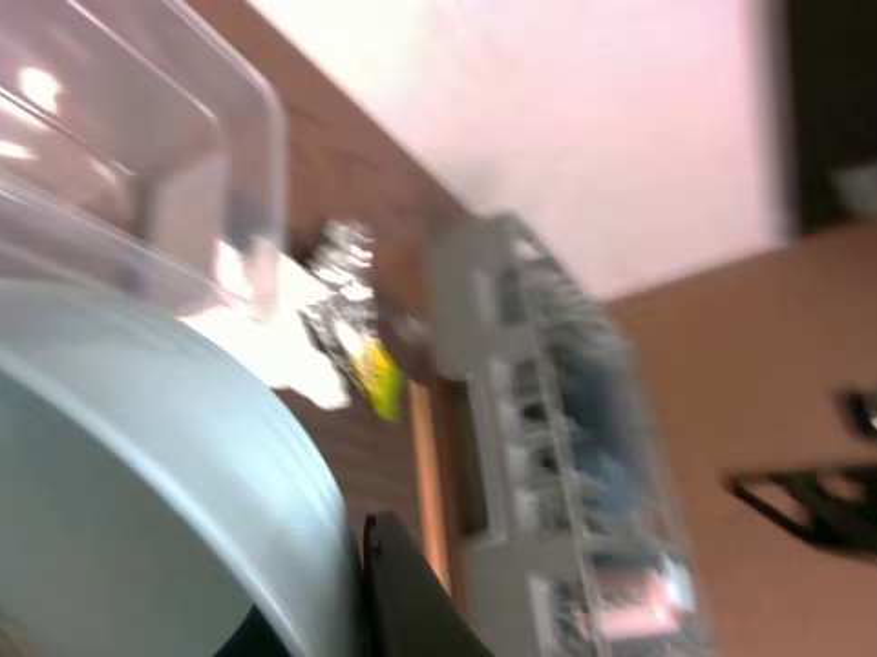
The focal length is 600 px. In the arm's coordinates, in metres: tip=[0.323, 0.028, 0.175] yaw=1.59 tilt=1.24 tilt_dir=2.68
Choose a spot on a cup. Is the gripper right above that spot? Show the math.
Cup: at (39, 477)
Spot straight below the gripper: (213, 558)
Gap right in the picture ≈ -0.025 m
Gap up in the picture ≈ 0.013 m
Picture right, in the arm's axes = (cos(yaw), sin(yaw)) = (cos(1.59), sin(1.59)) = (-0.019, 1.000)
Picture up, in the arm's axes = (-sin(yaw), cos(yaw)) = (-1.000, -0.019)
Move = gap right × picture right + gap up × picture up = -0.025 × (-0.019, 1.000) + 0.013 × (-1.000, -0.019) = (-0.013, -0.025) m
Goal = tip + move = (0.323, 0.028) + (-0.013, -0.025) = (0.310, 0.003) m
Distance to move = √((-0.013)² + (-0.025)²) = 0.028 m
Lined up (within 0.02 m)? 0.028 ≥ 0.02, so no
